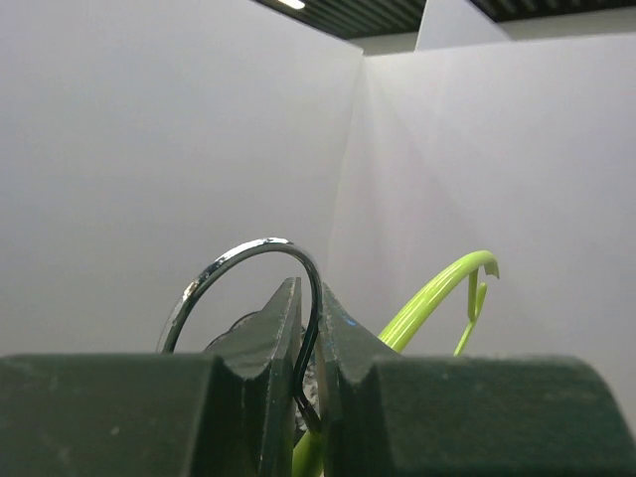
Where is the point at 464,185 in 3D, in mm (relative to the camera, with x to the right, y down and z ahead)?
(301, -111, 757)

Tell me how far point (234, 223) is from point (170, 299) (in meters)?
0.203

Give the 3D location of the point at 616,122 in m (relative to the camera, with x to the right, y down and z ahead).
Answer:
(0.463, -0.180, 0.581)

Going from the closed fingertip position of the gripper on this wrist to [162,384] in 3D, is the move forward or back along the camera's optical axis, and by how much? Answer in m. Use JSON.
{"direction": "back", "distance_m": 0.117}

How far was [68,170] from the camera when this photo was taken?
23.87 inches

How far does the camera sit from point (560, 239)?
643 millimetres

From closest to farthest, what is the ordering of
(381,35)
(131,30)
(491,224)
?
(131,30), (491,224), (381,35)

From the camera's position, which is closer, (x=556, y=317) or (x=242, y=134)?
(x=556, y=317)

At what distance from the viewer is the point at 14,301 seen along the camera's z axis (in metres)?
0.598

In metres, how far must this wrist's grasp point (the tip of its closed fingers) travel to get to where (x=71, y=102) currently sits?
0.612

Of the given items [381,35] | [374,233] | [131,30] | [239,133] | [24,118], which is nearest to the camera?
[24,118]

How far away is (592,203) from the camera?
1.995ft

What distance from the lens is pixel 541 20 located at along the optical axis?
3.122 meters

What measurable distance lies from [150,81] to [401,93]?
0.510m

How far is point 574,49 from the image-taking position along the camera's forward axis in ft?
2.007

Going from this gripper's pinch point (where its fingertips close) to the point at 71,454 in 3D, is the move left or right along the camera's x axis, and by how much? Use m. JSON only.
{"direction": "left", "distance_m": 0.017}

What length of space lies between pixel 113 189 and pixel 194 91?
22.6 cm

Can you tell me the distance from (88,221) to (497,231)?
720 mm

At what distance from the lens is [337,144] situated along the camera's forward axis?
3.162 feet

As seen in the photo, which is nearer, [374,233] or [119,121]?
[119,121]

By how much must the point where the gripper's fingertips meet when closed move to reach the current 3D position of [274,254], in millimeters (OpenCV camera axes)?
(-84, 12, 788)

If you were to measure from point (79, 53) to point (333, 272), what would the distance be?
718mm

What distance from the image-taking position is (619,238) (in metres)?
0.587

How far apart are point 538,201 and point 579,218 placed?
0.068 meters

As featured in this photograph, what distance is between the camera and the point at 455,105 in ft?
2.487

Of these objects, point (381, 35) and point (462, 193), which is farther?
point (381, 35)

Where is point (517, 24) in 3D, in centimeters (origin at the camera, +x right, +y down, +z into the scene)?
(174.6, -183.6, 324.5)
